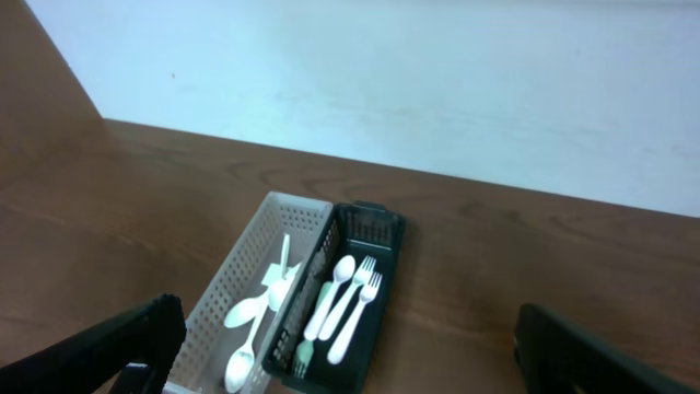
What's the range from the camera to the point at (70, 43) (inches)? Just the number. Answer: 33.5
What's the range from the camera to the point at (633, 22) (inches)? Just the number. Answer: 18.8
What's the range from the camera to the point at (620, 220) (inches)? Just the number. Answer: 25.9
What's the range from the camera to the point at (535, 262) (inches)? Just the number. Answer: 24.0
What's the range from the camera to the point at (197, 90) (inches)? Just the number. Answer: 32.7
